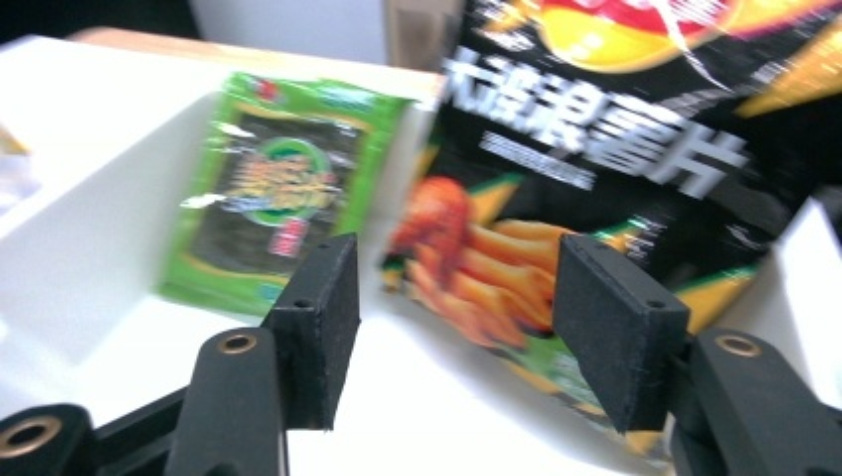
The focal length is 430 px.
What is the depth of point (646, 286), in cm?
7.6
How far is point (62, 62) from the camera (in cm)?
46.5
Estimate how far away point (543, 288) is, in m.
0.151
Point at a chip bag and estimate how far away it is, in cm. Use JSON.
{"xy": [636, 127], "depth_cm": 13.2}
